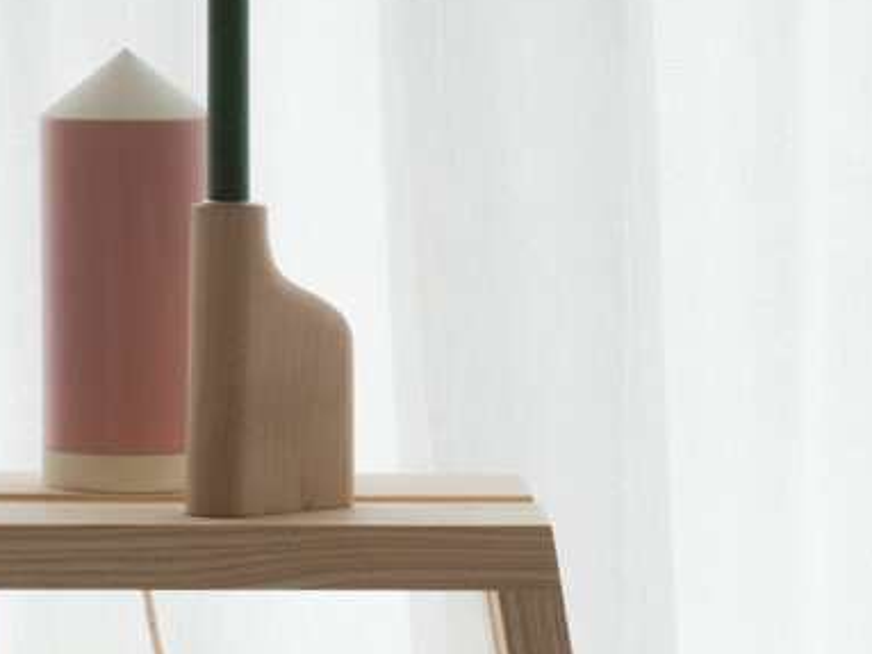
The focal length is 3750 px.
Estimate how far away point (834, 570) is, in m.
2.19
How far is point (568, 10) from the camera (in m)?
2.13
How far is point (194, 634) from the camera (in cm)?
215.3
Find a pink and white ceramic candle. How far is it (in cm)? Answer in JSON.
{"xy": [119, 276], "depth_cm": 193.4}
